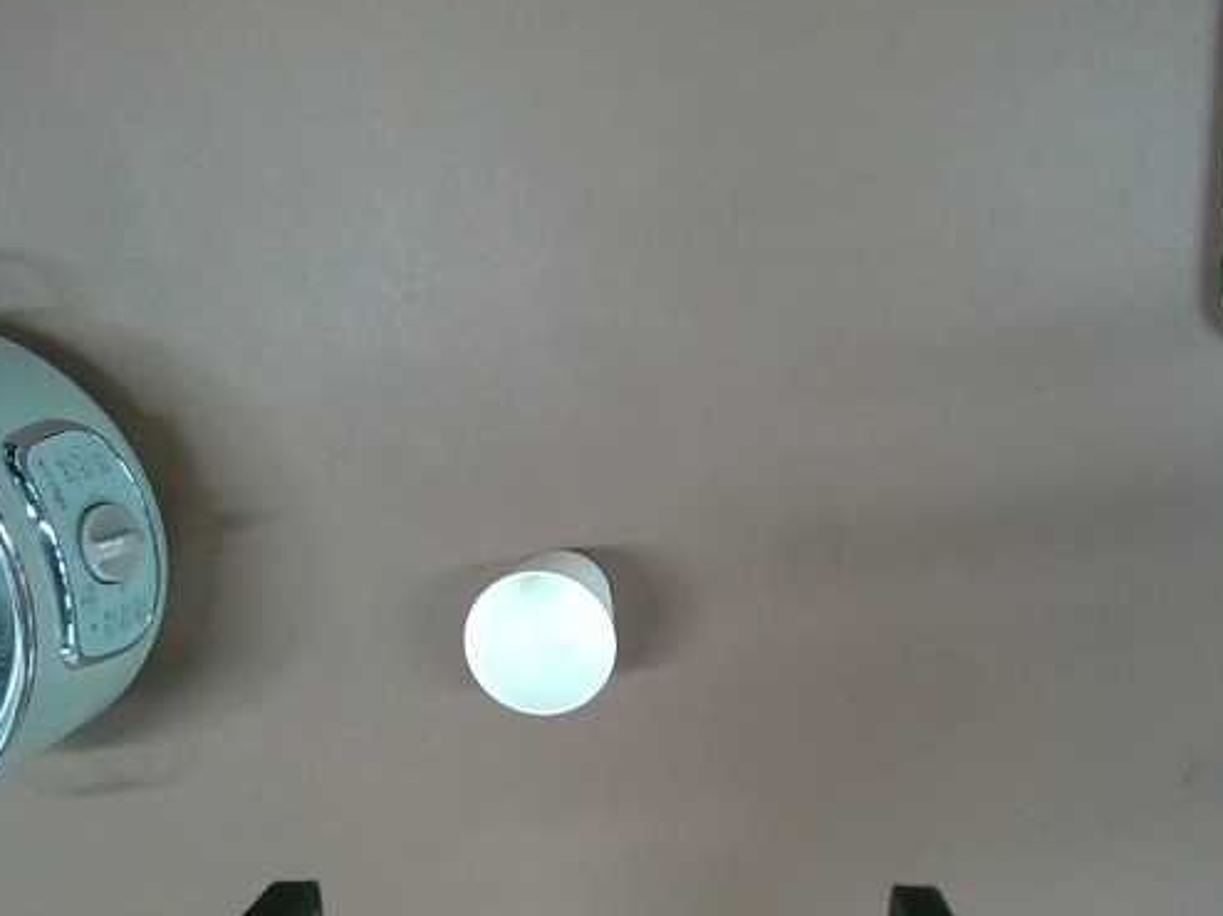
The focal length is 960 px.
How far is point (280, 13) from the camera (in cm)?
48.3
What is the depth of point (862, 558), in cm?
55.1
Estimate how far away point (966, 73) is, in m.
0.481
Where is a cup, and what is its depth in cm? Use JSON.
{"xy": [540, 627], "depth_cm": 47.0}
